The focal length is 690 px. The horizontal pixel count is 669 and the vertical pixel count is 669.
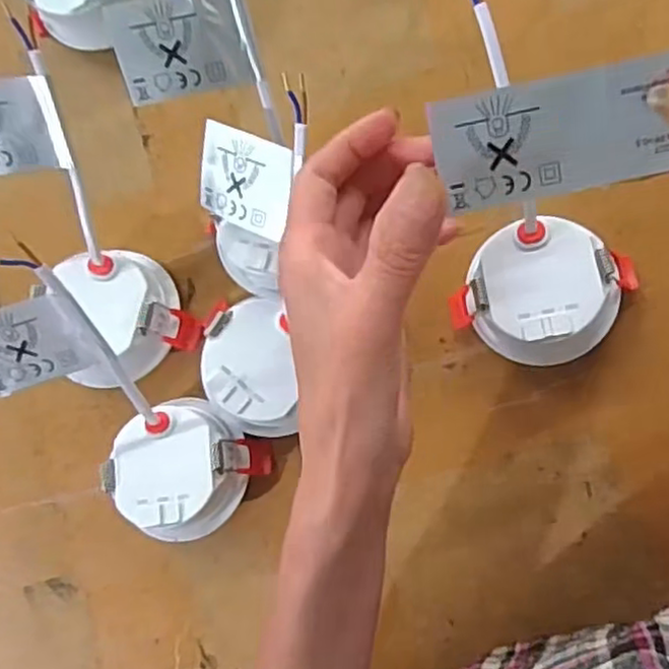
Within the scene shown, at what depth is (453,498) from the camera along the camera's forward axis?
0.345 metres

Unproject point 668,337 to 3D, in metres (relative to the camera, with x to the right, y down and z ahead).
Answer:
(0.166, 0.002, 0.319)

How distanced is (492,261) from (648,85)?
0.115 metres

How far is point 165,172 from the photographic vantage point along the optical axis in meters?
0.388

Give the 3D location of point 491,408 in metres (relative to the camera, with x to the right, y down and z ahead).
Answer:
(0.082, 0.038, 0.341)

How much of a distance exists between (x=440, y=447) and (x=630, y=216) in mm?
151

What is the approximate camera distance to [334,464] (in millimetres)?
243

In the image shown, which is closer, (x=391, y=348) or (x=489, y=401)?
(x=391, y=348)

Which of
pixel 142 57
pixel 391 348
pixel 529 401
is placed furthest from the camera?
pixel 529 401

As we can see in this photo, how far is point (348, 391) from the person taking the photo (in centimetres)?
23.3

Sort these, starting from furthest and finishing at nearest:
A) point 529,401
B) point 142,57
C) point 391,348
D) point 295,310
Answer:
1. point 529,401
2. point 142,57
3. point 295,310
4. point 391,348

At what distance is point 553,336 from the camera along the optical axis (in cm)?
29.6

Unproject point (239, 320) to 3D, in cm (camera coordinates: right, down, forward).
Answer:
(-4.4, -0.7, 35.0)

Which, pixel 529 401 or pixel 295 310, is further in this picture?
pixel 529 401

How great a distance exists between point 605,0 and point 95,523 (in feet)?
1.257

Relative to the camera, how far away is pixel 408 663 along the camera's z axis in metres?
0.352

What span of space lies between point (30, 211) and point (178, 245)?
89mm

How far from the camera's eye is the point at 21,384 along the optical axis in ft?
1.092

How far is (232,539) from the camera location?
38.1cm

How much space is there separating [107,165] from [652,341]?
30.0cm

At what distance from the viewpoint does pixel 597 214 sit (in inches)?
12.94

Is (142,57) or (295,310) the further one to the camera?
(142,57)

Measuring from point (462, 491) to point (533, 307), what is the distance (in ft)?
0.342
